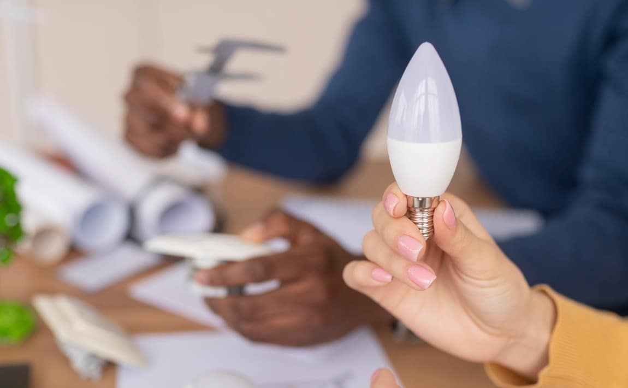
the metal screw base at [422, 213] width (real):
0.014 m
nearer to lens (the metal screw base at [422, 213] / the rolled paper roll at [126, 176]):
the metal screw base
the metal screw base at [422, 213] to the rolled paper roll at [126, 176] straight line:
0.489 m
